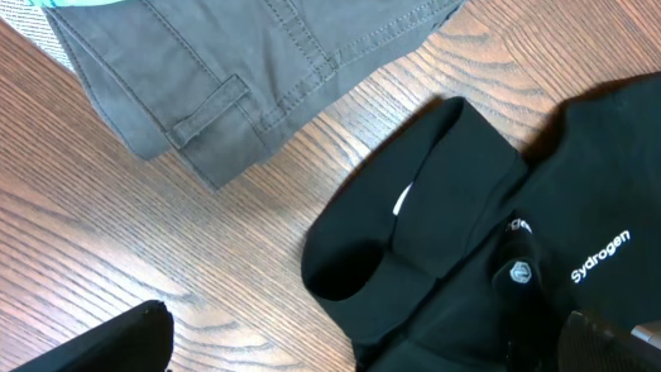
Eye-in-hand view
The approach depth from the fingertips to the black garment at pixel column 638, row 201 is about 23.0cm.
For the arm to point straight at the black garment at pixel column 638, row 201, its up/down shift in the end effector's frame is 9.5cm down.
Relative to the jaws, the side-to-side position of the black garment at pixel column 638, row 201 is 22.7cm to the right.
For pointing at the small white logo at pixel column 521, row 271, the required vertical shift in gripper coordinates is down.
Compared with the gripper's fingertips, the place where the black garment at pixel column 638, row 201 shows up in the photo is higher.
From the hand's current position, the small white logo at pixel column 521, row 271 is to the right.
